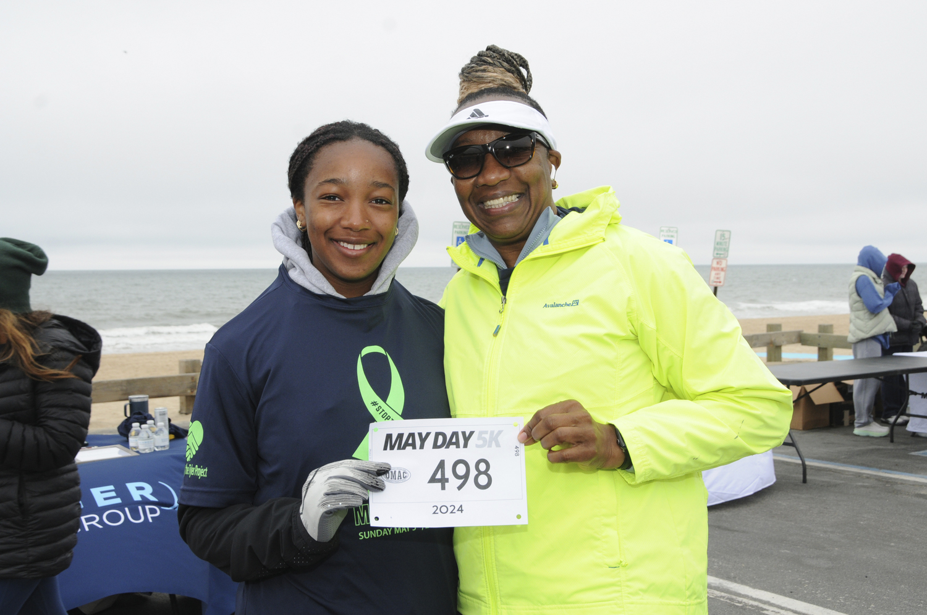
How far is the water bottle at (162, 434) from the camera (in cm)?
429.7
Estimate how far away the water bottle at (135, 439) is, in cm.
426.8
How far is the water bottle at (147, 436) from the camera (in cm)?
422.3
